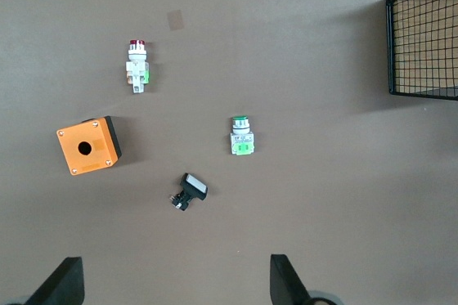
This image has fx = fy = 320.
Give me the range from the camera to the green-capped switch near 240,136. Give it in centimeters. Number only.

53.4

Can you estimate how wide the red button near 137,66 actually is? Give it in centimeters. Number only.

3.8

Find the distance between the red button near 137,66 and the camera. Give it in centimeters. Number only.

50.3

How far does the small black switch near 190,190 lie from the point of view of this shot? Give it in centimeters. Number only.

54.9

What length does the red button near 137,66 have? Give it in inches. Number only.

3.3

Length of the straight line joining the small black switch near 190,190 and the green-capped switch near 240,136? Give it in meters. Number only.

0.126

